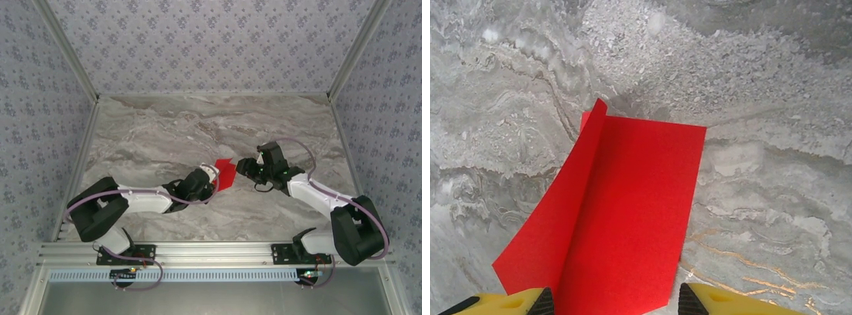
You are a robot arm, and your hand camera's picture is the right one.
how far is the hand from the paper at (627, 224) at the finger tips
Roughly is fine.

9cm

